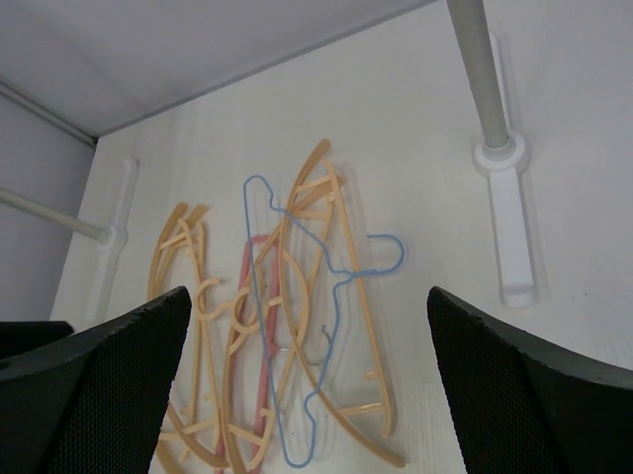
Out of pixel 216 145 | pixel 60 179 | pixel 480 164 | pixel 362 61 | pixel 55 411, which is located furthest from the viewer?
pixel 60 179

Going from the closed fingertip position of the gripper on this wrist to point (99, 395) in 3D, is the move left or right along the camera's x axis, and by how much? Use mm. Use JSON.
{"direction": "left", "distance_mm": 45}

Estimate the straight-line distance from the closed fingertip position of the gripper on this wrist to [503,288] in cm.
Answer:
33.2

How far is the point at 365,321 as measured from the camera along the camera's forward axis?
1.586 feet

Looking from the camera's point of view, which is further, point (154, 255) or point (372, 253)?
point (154, 255)

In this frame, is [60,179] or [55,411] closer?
[55,411]

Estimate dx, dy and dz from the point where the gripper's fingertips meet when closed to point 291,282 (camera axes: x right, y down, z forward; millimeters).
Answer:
(-32, 41, 407)

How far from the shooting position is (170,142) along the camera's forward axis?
819mm

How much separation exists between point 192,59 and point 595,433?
0.871 metres

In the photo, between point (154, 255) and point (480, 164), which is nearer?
point (480, 164)

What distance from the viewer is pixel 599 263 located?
1.291 feet

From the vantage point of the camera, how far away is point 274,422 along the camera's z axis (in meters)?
0.492

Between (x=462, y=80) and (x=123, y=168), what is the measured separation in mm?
701

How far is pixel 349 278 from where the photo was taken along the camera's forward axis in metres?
0.512

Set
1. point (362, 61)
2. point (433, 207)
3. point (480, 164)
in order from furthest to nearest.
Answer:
1. point (362, 61)
2. point (433, 207)
3. point (480, 164)

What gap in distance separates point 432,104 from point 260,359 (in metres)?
0.436

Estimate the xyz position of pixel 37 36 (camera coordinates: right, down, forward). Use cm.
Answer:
(-53.3, -39.0, 73.1)

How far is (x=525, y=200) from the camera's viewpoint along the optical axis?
44.9 centimetres

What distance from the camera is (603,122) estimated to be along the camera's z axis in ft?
1.444

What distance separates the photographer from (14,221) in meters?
0.829

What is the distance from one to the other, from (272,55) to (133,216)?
0.429 metres

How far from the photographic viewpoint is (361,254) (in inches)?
20.55

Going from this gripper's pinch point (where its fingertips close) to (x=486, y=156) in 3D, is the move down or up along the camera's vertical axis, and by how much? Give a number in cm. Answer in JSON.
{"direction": "up", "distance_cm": 12.0}

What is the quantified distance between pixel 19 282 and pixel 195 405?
55.1 cm

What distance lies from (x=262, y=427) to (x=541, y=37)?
63.4 cm

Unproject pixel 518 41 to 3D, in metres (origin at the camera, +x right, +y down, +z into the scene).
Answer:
(0.278, -0.273, 0.526)

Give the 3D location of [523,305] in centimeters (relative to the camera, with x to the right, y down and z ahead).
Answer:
(21.4, 6.8, 39.8)
